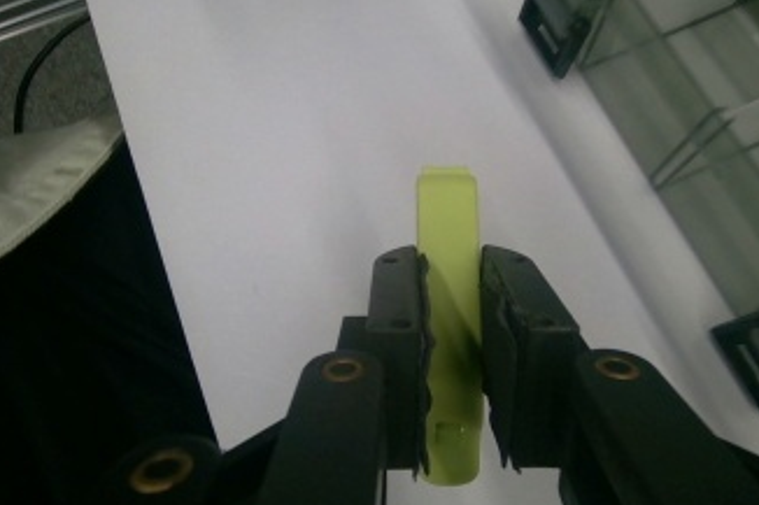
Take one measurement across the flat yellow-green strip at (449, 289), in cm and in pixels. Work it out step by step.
True size ~ 5.7 cm
Endpoints: (448, 168), (453, 484)
Size in the image = sqrt((453 - 448)**2 + (484 - 168)**2) = 316 px
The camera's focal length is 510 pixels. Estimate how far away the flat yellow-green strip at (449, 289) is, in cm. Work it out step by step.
Depth = focal length * true size / size in the image = 510 * 5.7 / 316 = 9.2 cm
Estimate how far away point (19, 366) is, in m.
0.208
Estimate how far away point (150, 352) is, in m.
0.239
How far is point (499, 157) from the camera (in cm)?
16.5
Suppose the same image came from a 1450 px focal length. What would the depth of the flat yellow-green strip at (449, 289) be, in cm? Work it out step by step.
Depth = focal length * true size / size in the image = 1450 * 5.7 / 316 = 26.2 cm
